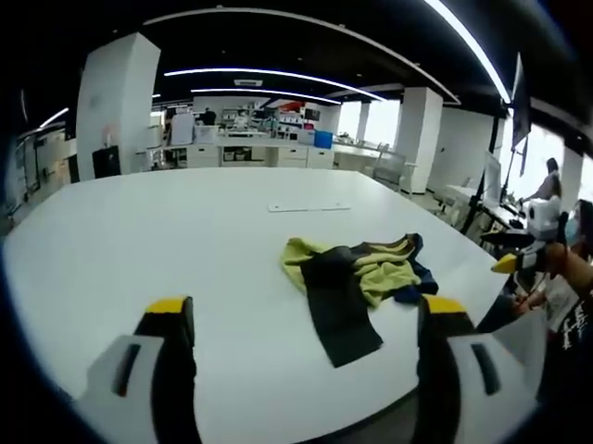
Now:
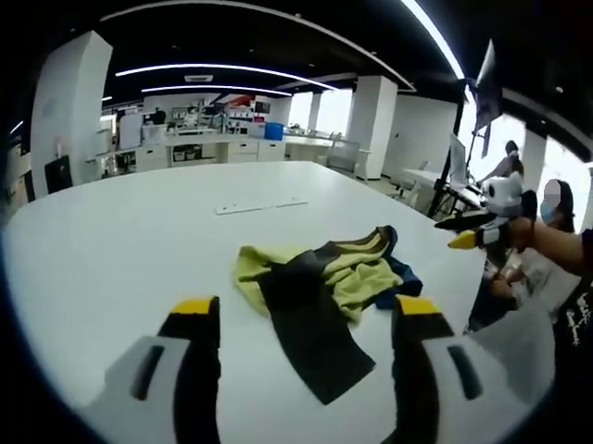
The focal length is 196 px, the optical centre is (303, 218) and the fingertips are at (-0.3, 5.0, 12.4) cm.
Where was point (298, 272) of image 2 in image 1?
[334, 262]
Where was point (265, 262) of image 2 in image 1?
[308, 251]
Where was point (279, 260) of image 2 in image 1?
[318, 250]
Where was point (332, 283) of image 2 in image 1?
[360, 274]
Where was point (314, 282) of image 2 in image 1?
[346, 271]
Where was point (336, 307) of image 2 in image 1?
[360, 292]
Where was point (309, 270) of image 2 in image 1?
[342, 261]
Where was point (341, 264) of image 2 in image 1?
[370, 259]
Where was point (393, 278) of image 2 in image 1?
[412, 278]
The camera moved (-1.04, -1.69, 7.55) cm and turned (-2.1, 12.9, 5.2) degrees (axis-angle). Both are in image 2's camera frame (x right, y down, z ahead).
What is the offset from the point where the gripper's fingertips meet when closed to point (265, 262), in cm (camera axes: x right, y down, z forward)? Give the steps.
Same point in image 1: (308, 251)
Lens distortion: too large to triangulate
Estimated depth ≈ 33.7 cm
Right of the camera ≈ -6.8 cm
Down from the camera ≈ 7.8 cm
Offset = (right, down, depth) - fingertips = (-6.8, 7.8, 33.7) - (-0.3, 5.0, 12.4) = (-6.5, 2.8, 21.3) cm
Between the fingers? no
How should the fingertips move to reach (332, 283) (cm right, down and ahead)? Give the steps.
Same point in image 1: (360, 274)
Lens distortion: small
Corrected for the turn = (360, 274) rotated by (2.1, -12.9, -5.2) degrees = (318, 261)
Shift in y = 261 - 283 = -22 px
Pixels from centre = 261 - 218 = 43 px
Depth = (focal length · move down - pixels from centre · move ahead) / shift = (196 · (-1.69) - 43 · 7.55) / (-22) = (-331.24 - 324.65) / (-22) = -655.89 / (-22) = 29.8 cm
Right of the camera ≈ 4.6 cm
Down from the camera ≈ 10.4 cm
Offset = (right, down, depth) - fingertips = (4.6, 10.4, 29.8) - (-0.3, 5.0, 12.4) = (4.9, 5.4, 17.4) cm
Between the fingers? no
